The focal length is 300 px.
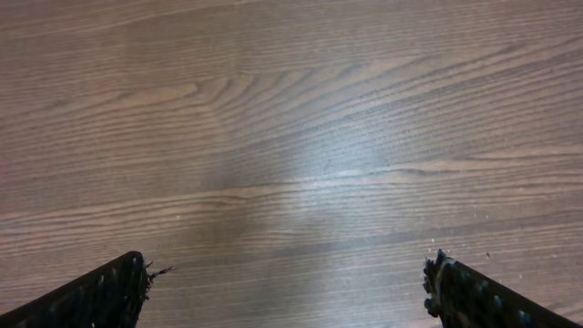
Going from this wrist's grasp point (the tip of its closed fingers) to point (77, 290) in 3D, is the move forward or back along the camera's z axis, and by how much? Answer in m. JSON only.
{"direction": "back", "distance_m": 0.028}

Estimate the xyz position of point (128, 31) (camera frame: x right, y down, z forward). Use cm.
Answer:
(-18.9, -15.3, 33.8)

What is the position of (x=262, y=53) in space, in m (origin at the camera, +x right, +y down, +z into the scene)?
(-0.034, -0.126, 0.335)

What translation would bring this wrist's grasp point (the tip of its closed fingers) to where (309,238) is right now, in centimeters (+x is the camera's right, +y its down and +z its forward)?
(1.9, 4.5, 21.9)

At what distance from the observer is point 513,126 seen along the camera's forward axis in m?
0.33

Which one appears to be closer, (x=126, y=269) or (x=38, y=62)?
(x=126, y=269)

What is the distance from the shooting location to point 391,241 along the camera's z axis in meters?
0.31

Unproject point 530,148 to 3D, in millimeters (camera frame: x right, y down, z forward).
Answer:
(262, -18, 323)

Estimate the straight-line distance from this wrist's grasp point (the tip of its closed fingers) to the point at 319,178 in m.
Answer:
0.23

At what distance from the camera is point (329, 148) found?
32.4 centimetres

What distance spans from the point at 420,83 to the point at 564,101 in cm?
16.2

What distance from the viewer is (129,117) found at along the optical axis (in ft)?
1.08

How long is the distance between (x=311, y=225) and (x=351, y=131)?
110mm

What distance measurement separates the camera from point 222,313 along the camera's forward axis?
30.7cm

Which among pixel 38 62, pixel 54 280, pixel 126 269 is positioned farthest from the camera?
pixel 38 62

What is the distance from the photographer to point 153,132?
326mm

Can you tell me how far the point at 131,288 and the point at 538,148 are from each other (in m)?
0.40

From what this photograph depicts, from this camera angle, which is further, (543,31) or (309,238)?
(543,31)

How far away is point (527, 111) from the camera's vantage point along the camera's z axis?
0.33m

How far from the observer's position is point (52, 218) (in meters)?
0.32

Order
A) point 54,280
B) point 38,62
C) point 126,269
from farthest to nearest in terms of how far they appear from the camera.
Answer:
point 38,62 > point 54,280 > point 126,269

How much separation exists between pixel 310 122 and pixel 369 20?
0.453 ft

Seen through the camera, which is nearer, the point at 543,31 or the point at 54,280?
the point at 54,280

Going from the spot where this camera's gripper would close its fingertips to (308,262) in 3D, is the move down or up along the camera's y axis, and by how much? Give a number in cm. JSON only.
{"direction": "down", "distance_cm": 7.0}

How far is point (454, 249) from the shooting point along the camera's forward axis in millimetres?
313

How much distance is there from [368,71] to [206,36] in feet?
0.62
